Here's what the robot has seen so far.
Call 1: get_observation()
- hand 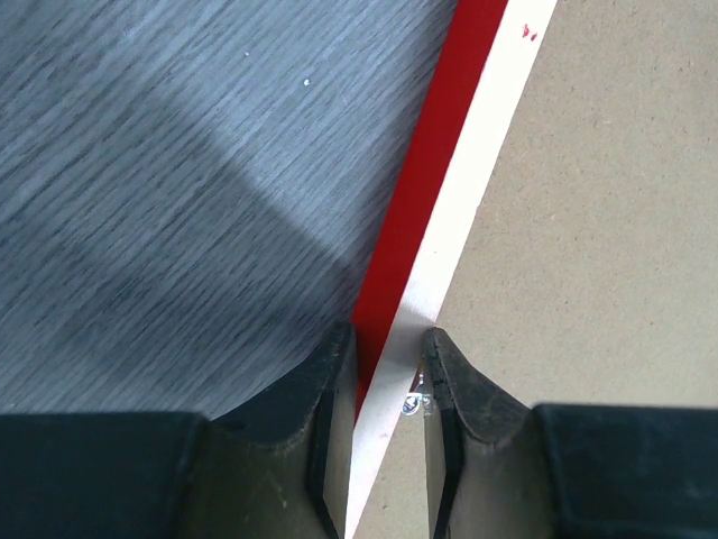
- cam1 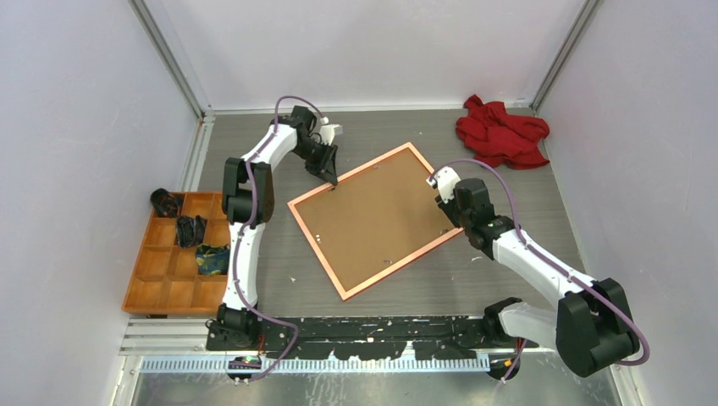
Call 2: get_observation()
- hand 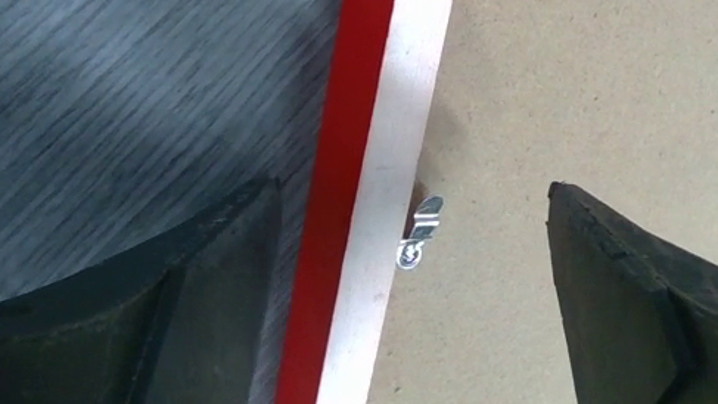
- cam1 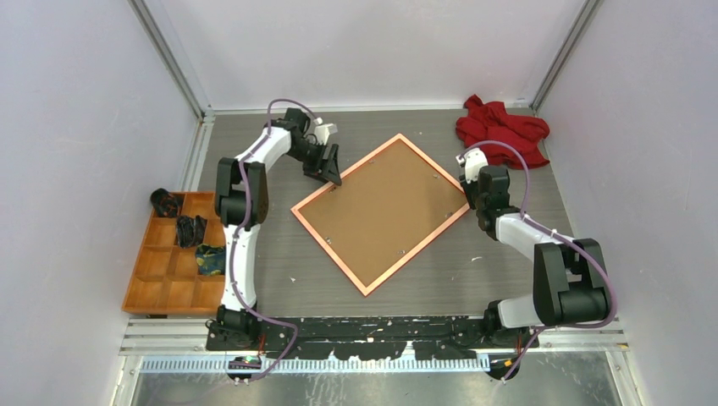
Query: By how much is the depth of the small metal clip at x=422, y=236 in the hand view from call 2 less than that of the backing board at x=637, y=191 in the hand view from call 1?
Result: 2.6 cm.
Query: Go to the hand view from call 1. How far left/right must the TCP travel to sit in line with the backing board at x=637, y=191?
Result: Right by 10.0 cm.
